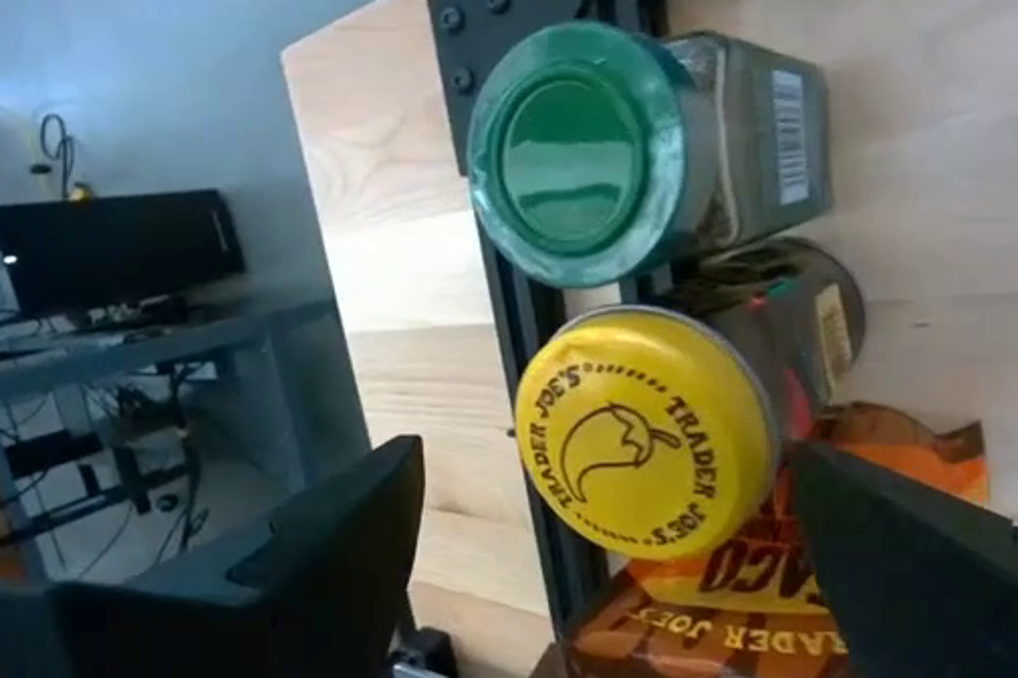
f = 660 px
If the image's left-right axis were reversed, which side of the green-lidded jar at (575, 158) would the orange packet at (799, 590) be on: right or left?

left

If the orange packet at (799, 590) is to end up where the green-lidded jar at (575, 158) is now, must it go left or right in the camera view?

left

